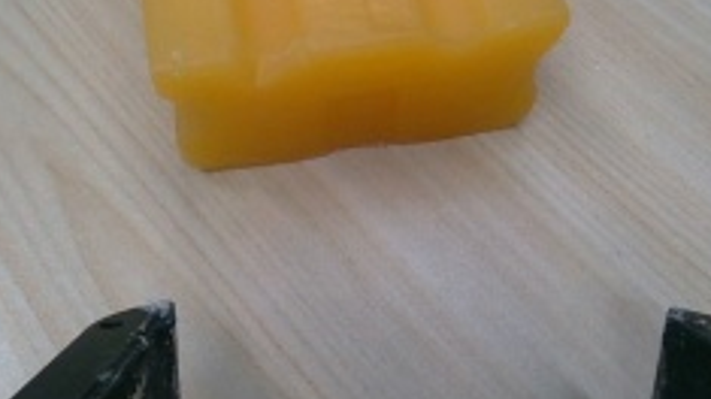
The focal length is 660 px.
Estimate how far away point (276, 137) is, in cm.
12.7
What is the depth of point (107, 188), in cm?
13.3
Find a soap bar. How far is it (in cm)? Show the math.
Location: (340, 37)
Endpoints: (149, 49), (546, 49)
Apparent size = 546 - 149 = 397 px
Physical size ≈ 6.9 cm
Depth = focal length · physical size / apparent size = 660 · 6.9 / 397 = 11.5 cm
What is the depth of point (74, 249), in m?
0.128
